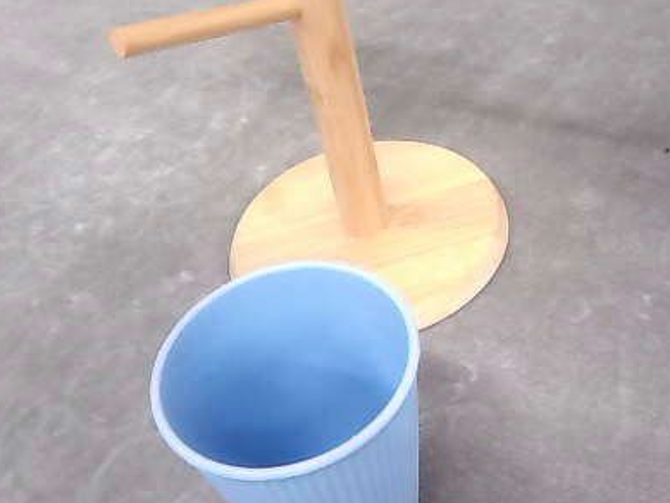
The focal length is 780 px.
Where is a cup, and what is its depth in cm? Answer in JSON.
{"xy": [285, 388], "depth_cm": 29.3}
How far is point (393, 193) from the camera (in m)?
0.426
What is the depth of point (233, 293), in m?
0.260
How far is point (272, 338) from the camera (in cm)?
27.7
